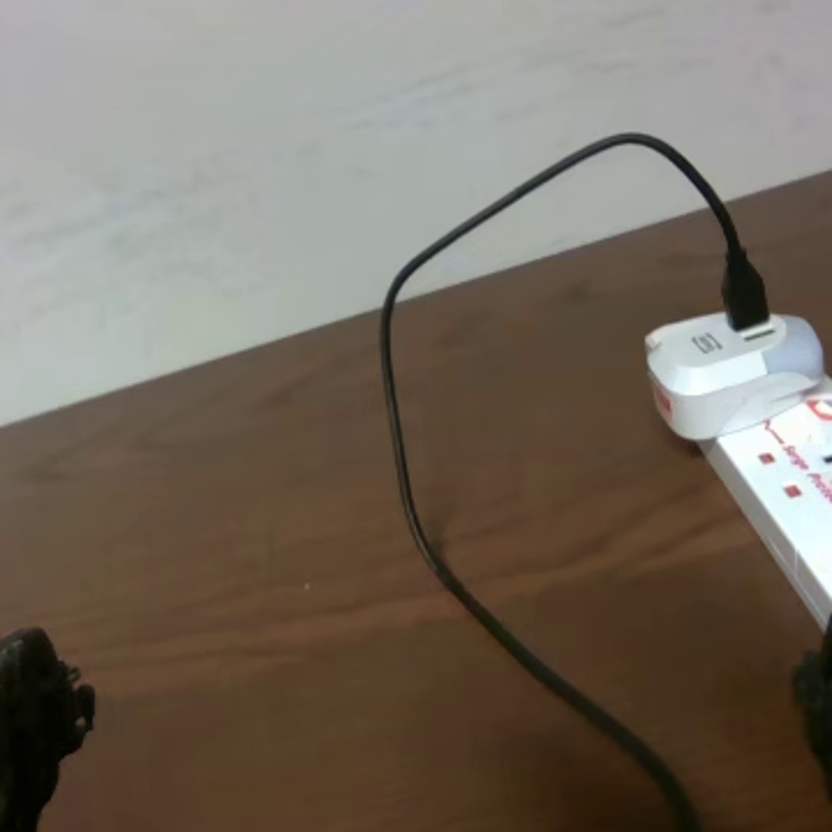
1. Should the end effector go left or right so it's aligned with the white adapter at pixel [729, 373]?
right
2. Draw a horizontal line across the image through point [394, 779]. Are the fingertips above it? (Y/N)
Y
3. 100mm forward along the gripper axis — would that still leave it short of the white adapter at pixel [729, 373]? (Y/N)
Y
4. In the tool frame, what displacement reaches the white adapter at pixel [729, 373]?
129mm to the right, 45mm down, 224mm forward
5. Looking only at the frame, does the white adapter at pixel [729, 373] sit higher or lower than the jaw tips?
higher
